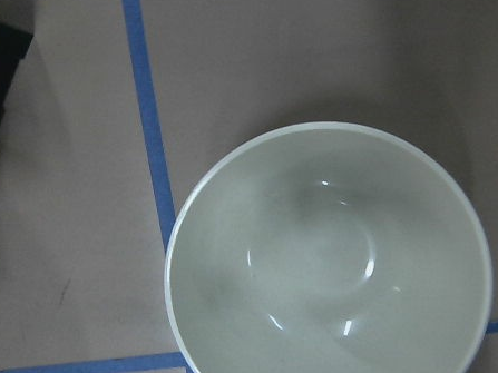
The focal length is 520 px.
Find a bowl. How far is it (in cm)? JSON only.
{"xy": [330, 271], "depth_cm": 31.0}
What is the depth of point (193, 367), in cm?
24.9
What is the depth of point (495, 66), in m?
0.288
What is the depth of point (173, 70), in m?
0.291
